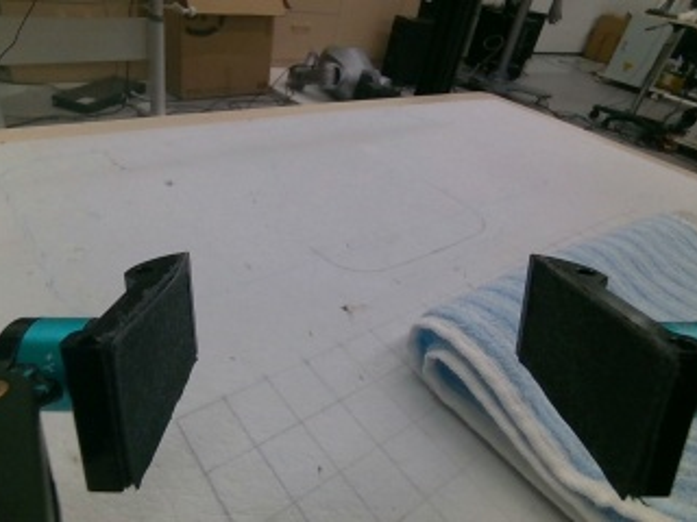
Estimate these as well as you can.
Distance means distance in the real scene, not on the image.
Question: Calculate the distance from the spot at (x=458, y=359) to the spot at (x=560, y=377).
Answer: 9.8 centimeters.

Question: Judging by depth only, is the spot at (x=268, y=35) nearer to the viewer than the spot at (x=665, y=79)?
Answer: Yes.

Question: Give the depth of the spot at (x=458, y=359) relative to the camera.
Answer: 18.9 centimeters.

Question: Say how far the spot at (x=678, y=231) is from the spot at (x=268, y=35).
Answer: 241.3 centimeters.

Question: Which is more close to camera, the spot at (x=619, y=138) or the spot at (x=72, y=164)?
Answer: The spot at (x=72, y=164).

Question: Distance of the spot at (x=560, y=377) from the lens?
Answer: 9.3 centimeters.

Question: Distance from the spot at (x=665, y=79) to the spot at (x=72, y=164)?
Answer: 422.6 centimeters.

